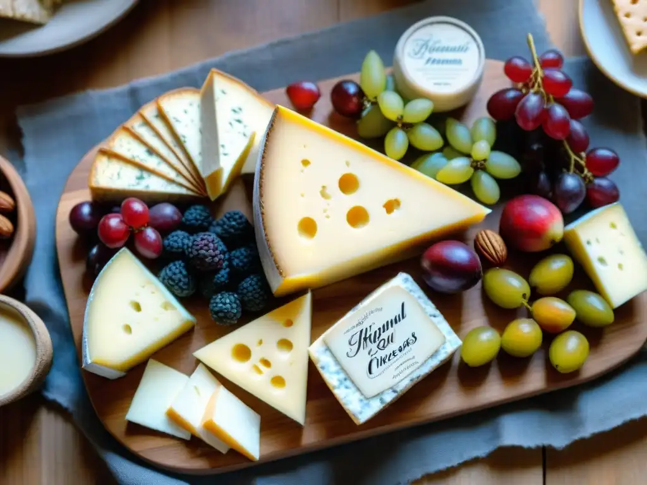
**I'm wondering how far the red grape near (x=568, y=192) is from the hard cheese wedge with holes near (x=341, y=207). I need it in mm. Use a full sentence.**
The 3D distance between the hard cheese wedge with holes near (x=341, y=207) and the red grape near (x=568, y=192) comes to 139 millimetres.

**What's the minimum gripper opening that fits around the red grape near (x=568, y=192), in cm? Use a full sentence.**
The red grape near (x=568, y=192) measures 2 centimetres across.

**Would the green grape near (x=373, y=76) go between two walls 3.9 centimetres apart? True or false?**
True

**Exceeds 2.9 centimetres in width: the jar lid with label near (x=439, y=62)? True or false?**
True

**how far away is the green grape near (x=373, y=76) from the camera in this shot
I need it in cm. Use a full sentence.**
The green grape near (x=373, y=76) sits 58 centimetres from the camera.

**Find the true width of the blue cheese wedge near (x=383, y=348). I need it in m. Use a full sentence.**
Measured across, the blue cheese wedge near (x=383, y=348) comes to 0.06 metres.

